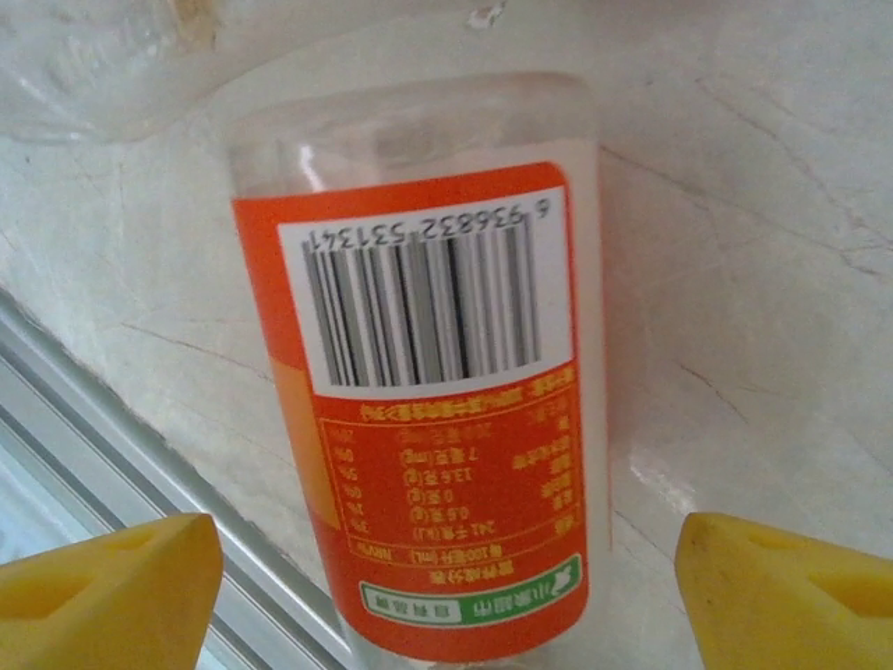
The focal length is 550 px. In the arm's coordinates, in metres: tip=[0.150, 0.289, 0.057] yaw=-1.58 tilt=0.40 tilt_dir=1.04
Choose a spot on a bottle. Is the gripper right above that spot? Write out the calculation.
Bottle: pixel (416, 219)
Where the gripper would land: (448, 543)
Offset right in the picture ≈ 0.001 m
Offset up in the picture ≈ 0.055 m
Picture right, in the arm's axes = (cos(yaw), sin(yaw)) = (cos(-1.58), sin(-1.58)) = (-0.009, -1.000)
Picture up, in the arm's axes = (-sin(yaw), cos(yaw)) = (1.000, -0.009)
Move = offset right · picture right + offset up · picture up = 0.001 · (-0.009, -1.000) + 0.055 · (1.000, -0.009) = (0.055, -0.001) m
Goal = tip + move = (0.150, 0.289) + (0.055, -0.001) = (0.205, 0.288) m
Distance to move = √(0.055² + (-0.001)²) = 0.055 m
Lined up (within 0.02 m)? 0.055 ≥ 0.02, so no
